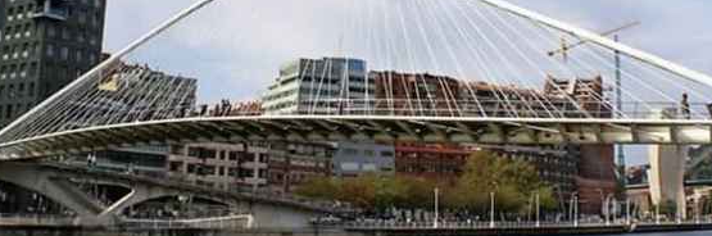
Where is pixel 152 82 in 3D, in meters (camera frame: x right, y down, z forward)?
(-17.95, -3.10, 73.02)

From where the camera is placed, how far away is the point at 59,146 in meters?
60.8

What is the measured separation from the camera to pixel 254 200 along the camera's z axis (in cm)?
7364

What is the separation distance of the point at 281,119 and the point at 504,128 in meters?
11.1

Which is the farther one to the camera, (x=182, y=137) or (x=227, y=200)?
(x=227, y=200)

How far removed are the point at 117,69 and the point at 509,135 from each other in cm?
4478

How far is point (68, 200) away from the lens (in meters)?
66.5

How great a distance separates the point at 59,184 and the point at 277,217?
18.9 meters

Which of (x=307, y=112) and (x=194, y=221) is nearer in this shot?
(x=307, y=112)

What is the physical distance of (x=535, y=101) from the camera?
39.5m

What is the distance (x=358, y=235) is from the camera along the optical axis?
261 ft

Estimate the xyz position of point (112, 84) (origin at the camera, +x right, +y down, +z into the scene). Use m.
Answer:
(-21.05, -2.93, 71.61)

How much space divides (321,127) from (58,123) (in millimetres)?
30650

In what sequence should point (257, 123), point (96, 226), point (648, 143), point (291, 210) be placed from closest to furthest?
point (648, 143) → point (257, 123) → point (96, 226) → point (291, 210)

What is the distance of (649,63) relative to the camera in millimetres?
31185

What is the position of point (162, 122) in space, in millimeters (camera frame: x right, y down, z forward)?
(-10707, 249, 45847)

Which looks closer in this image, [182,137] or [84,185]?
[182,137]

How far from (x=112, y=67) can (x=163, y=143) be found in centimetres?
1802

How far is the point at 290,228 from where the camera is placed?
2922 inches

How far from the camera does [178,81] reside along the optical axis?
71.8m

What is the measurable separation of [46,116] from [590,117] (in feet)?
151

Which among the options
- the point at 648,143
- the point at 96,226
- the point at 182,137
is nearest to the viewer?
the point at 648,143

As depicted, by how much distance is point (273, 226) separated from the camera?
74194 mm
